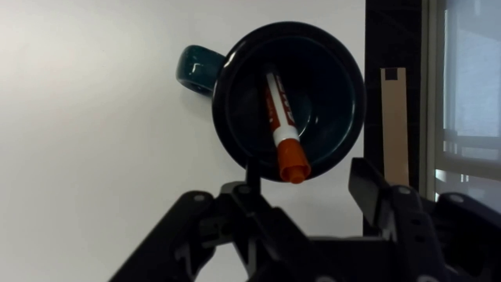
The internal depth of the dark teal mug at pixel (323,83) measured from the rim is 7.2 cm.
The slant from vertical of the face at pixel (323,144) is 15°.
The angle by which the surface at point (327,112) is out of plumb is 11°.
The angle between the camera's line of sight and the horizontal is 82°.
